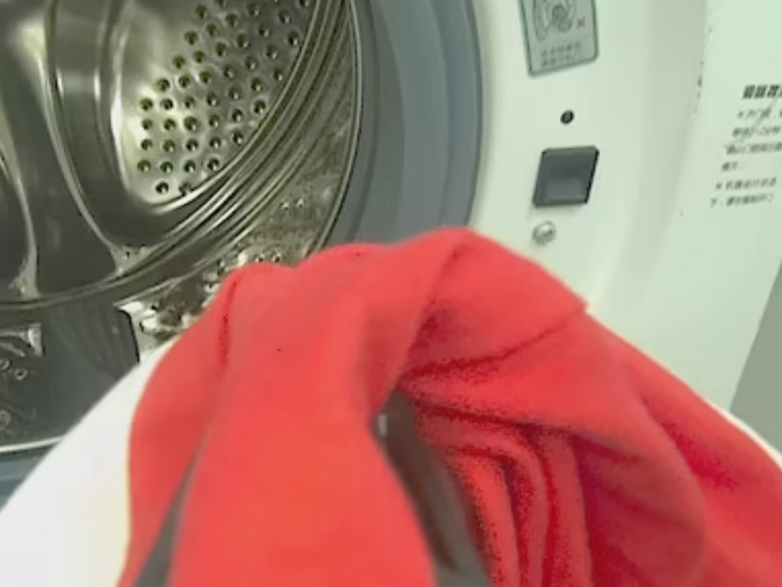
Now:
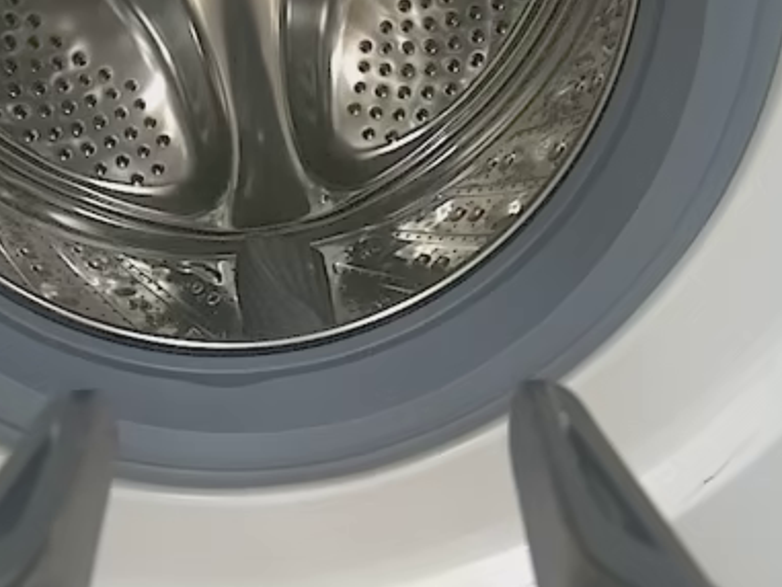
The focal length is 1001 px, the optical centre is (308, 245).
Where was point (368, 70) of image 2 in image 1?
[152, 127]
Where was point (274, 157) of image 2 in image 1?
[71, 218]
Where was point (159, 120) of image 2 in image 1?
out of view
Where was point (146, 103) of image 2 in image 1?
out of view
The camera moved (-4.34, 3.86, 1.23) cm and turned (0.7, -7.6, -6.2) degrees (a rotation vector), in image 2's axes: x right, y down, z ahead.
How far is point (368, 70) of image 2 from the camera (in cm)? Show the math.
Match in image 1: (152, 127)
Lens distortion: small
Corrected for the turn = (152, 127) rotated by (-0.7, 7.6, 6.2) degrees = (299, 132)
Parallax in x = 299 - 368 = -69 px
Pixels from centre = 299 - 308 = -9 px
Depth = (focal length · move right - pixels from centre · move ahead) / parallax = (1001 · (-4.34) - (-9) · 1.23) / (-69) = (-4344.34 - (-11.07)) / (-69) = -4333.27 / (-69) = 62.8 cm
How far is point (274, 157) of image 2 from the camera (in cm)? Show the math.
Match in image 1: (71, 218)
Lens distortion: small
Corrected for the turn = (71, 218) rotated by (-0.7, 7.6, 6.2) degrees = (211, 213)
Parallax in x = 211 - 274 = -63 px
Pixels from centre = 211 - 308 = -97 px
Depth = (focal length · move right - pixels from centre · move ahead) / parallax = (1001 · (-4.34) - (-97) · 1.23) / (-63) = (-4344.34 - (-119.31)) / (-63) = -4225.03 / (-63) = 67.1 cm
